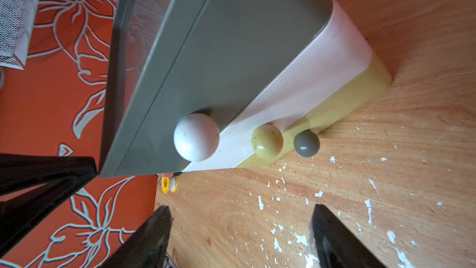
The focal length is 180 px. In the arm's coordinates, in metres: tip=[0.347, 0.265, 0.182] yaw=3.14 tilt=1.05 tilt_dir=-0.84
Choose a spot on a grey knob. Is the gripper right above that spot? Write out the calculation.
Grey knob: at (307, 143)
Spot straight below the gripper: (360, 187)
Gap right in the picture ≈ -0.031 m
Gap up in the picture ≈ 0.042 m
Picture right, in the arm's axes = (cos(yaw), sin(yaw)) = (cos(3.14), sin(3.14)) = (-1.000, 0.002)
Picture up, in the arm's axes = (-sin(yaw), cos(yaw)) = (-0.002, -1.000)
Move = gap right × picture right + gap up × picture up = -0.031 × (-1.000, 0.002) + 0.042 × (-0.002, -1.000) = (0.031, -0.042) m
New position = tip + move = (0.347, 0.265) + (0.031, -0.042) = (0.378, 0.223) m
Length of the move = √(0.031² + (-0.042)²) = 0.052 m
Lined up (within 0.02 m)? 0.052 ≥ 0.02, so no
